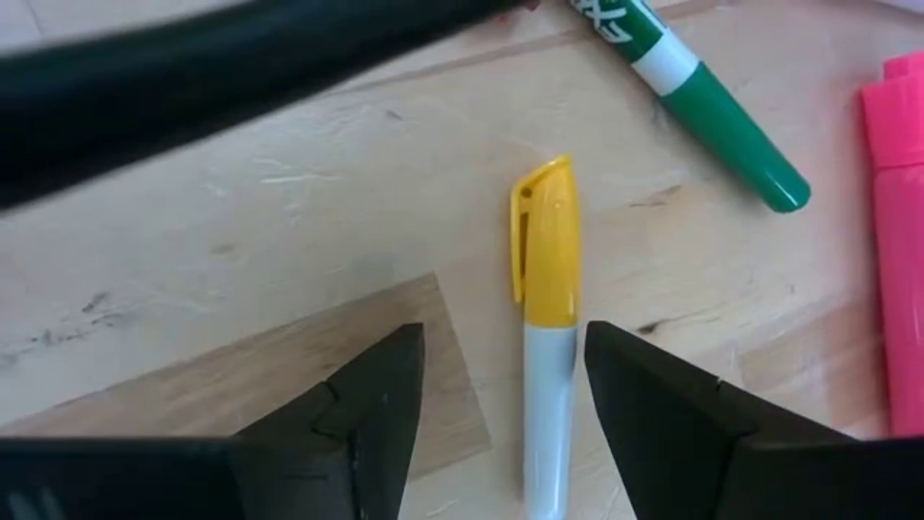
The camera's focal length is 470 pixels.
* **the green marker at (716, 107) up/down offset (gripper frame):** 5.3 centimetres up
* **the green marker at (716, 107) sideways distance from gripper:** 3.6 centimetres right
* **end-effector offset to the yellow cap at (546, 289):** 0.4 centimetres right, then 2.3 centimetres up, then 2.1 centimetres back
